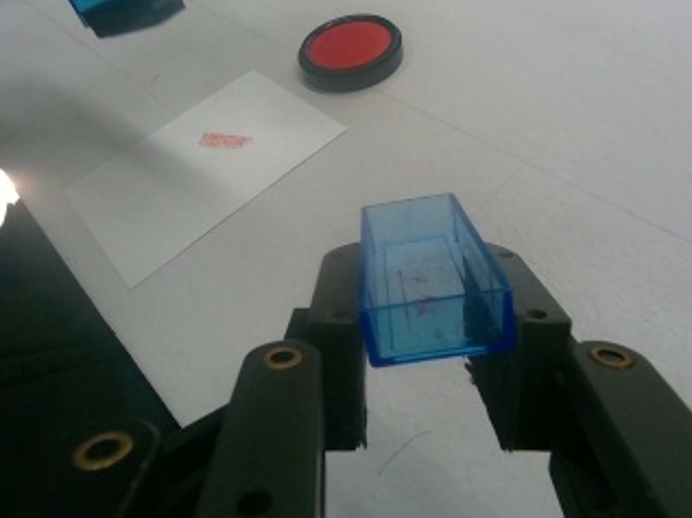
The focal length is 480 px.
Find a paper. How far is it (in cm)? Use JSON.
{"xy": [180, 182], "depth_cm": 27.7}
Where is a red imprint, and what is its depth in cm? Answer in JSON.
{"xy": [212, 140], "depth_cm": 29.3}
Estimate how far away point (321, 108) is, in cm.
29.4
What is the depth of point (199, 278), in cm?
23.4
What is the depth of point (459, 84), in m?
0.28
